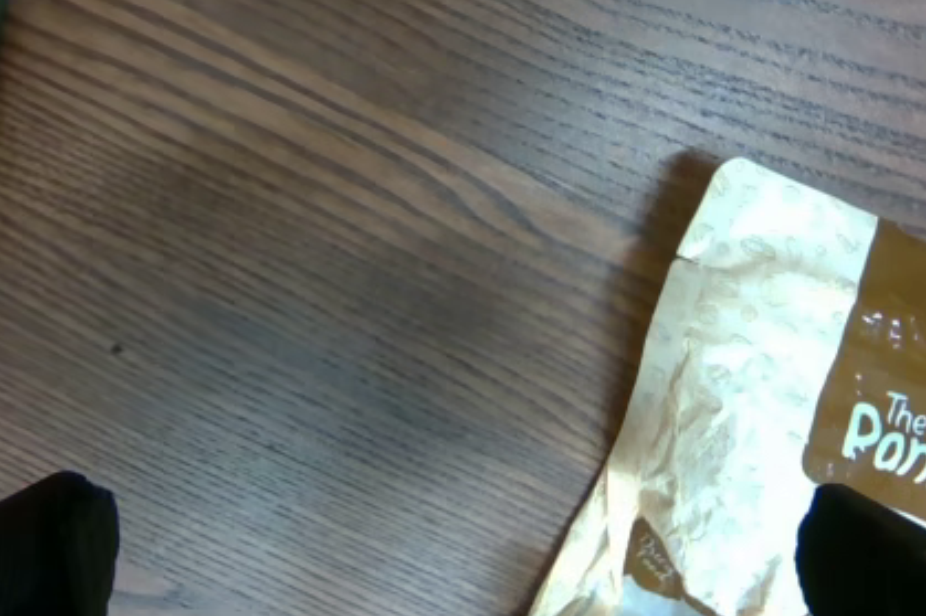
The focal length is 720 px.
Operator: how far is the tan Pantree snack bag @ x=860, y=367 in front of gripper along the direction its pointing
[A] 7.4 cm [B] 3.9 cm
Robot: A
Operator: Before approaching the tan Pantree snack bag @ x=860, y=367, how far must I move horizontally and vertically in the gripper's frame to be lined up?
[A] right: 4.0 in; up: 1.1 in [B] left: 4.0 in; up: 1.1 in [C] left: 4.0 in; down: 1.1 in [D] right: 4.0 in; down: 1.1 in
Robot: D
